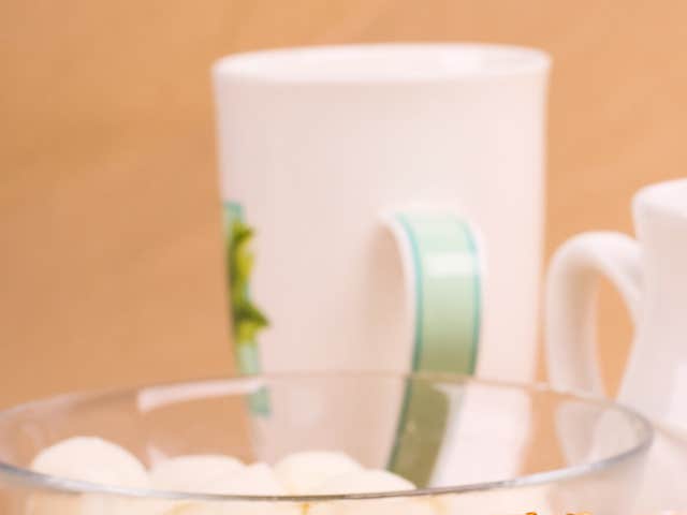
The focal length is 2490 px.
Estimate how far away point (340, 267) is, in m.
0.635
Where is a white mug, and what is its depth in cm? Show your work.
Location: (383, 205)
Endpoints: (312, 47), (464, 372)
Apparent span = sqrt((464 - 312)**2 + (372 - 47)**2) = 359 px
Real span ~ 9.1 cm
Depth = focal length * real span / apparent span = 2490 * 9.1 / 359 = 63.1 cm
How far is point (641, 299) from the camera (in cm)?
57.2
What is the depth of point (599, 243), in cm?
59.6
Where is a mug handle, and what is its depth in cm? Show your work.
Location: (435, 327)
Endpoints: (420, 486), (446, 211)
Apparent span = sqrt((446 - 420)**2 + (486 - 211)**2) = 276 px
Real span ~ 6.7 cm
Depth = focal length * real span / apparent span = 2490 * 6.7 / 276 = 60.4 cm
